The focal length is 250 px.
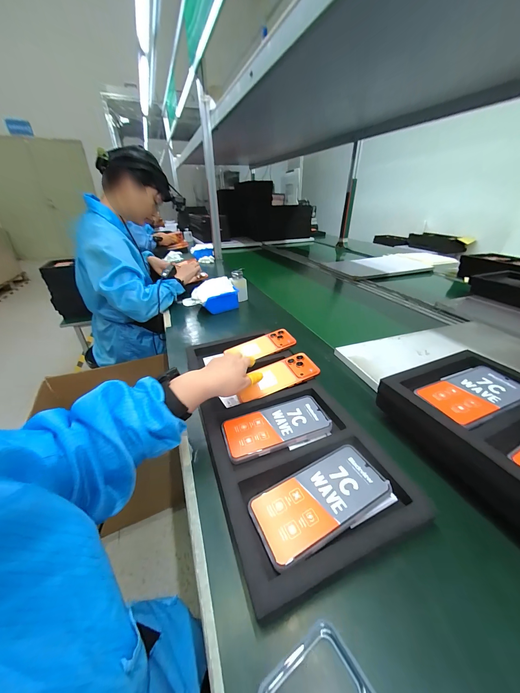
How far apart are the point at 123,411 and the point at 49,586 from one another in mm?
172

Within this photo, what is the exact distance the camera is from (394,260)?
1.44 metres

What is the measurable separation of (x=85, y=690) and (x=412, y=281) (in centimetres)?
145.8

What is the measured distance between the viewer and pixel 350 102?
1.04m

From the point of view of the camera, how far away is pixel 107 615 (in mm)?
181

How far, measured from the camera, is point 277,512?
0.957 ft

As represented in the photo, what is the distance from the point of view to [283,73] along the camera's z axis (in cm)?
72.5

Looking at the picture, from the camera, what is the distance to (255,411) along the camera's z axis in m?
0.43

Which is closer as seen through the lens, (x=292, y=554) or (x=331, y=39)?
(x=292, y=554)

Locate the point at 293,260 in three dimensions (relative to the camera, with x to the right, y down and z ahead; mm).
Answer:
(224, -576, 1667)

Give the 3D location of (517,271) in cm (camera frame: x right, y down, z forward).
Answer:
(100.2, -29.1, 97.2)

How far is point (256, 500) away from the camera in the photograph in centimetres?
30.5

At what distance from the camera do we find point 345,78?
839 millimetres

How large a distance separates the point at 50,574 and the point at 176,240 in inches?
79.95

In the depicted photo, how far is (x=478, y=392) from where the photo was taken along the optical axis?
373 mm

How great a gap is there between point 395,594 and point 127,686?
0.24 meters

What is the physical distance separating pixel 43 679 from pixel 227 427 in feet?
0.91

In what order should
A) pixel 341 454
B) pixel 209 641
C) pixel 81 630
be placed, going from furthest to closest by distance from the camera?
pixel 341 454 → pixel 209 641 → pixel 81 630

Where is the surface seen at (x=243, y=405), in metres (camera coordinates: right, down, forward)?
(-0.028, 0.103, 0.435)

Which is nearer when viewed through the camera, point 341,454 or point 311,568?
point 311,568

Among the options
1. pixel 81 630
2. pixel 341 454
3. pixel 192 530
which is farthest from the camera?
pixel 341 454

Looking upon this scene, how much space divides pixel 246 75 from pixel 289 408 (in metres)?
1.01

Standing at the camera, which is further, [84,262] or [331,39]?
[84,262]
